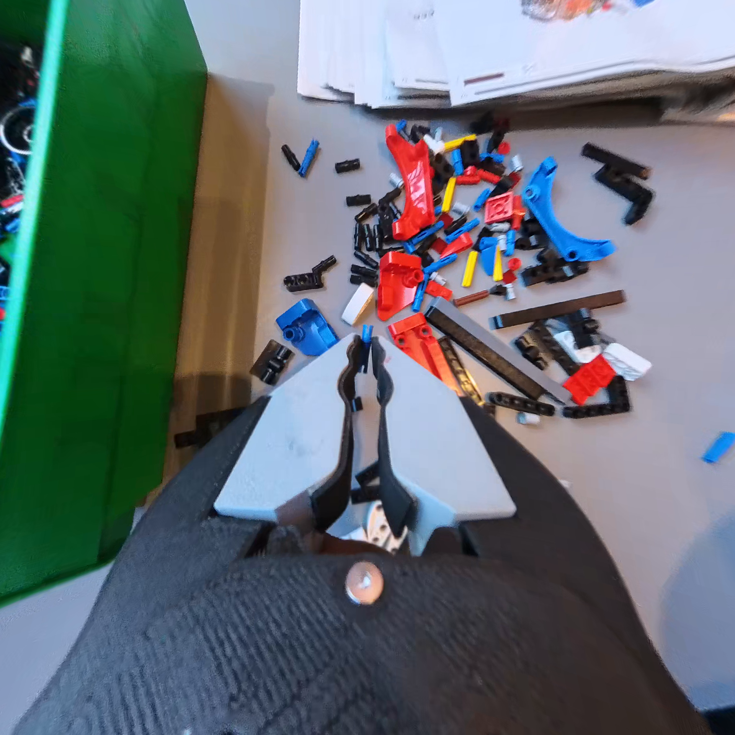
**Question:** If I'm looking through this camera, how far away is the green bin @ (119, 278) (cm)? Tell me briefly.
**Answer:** 12.6 centimetres.

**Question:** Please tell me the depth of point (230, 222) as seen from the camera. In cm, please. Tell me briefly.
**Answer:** 19.5 centimetres.

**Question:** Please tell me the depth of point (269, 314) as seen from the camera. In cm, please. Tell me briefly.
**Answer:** I'd estimate 19.0 centimetres.

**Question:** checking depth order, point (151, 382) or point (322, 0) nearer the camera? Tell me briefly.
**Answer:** Closer: point (151, 382)

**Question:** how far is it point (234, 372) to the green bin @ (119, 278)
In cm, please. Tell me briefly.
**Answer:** That's roughly 7.5 centimetres.

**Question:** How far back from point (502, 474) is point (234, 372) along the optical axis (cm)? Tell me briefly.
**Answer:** Close to 11.4 centimetres.

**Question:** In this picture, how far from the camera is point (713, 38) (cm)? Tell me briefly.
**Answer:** Estimated at 17.5 centimetres.

